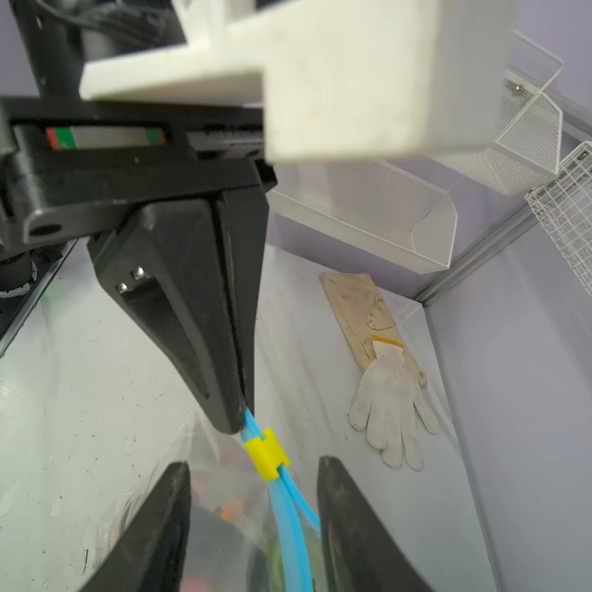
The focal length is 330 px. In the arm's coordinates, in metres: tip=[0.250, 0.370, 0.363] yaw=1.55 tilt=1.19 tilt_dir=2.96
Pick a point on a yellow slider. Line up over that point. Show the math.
Yellow slider: at (265, 455)
Where the gripper would land: (120, 553)
Error right in the picture ≈ 0.014 m
Error up in the picture ≈ 0.009 m
Picture right, in the arm's axes = (cos(yaw), sin(yaw)) = (cos(1.55), sin(1.55)) = (0.021, 1.000)
Picture up, in the arm's axes = (-sin(yaw), cos(yaw)) = (-1.000, 0.021)
Move = error right · picture right + error up · picture up = 0.014 · (0.021, 1.000) + 0.009 · (-1.000, 0.021) = (-0.009, 0.014) m
New position = tip + move = (0.250, 0.370) + (-0.009, 0.014) = (0.241, 0.384) m
Distance to move = √((-0.009)² + 0.014²) = 0.017 m
Lined up to begin with (within 0.02 m)? 0.017 < 0.02, so yes
